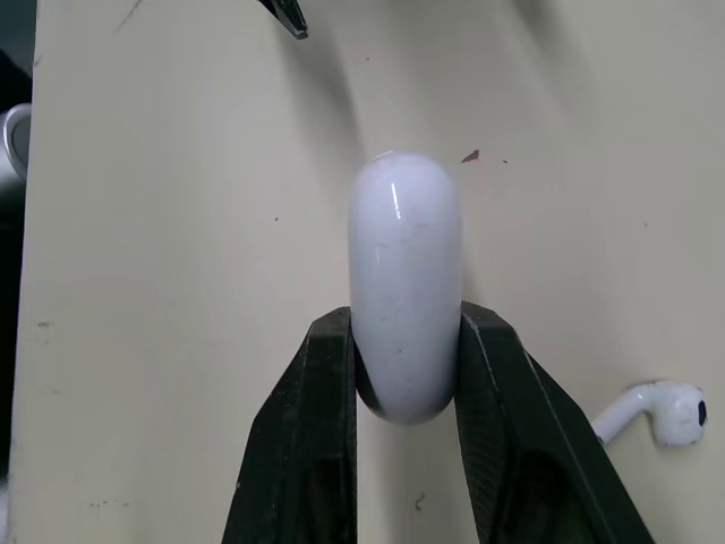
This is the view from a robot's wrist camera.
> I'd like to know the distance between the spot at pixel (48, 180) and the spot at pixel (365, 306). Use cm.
15.2
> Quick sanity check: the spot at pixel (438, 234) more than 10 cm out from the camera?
no
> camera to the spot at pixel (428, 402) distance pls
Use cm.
7.8
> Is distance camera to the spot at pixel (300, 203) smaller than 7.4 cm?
no
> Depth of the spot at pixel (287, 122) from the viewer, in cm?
15.5
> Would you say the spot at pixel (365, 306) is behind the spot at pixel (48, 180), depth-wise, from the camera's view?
no
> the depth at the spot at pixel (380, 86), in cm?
15.6
